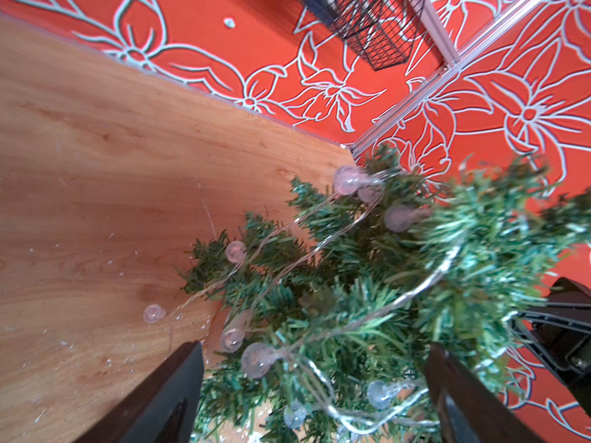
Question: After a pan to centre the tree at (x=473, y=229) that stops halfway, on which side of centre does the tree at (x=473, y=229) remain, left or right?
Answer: right

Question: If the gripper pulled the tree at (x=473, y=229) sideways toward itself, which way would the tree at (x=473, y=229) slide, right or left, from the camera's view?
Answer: left

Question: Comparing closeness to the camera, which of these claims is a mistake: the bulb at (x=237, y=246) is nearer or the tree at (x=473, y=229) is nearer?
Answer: the bulb is nearer

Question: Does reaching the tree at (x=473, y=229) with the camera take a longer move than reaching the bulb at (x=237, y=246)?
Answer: no

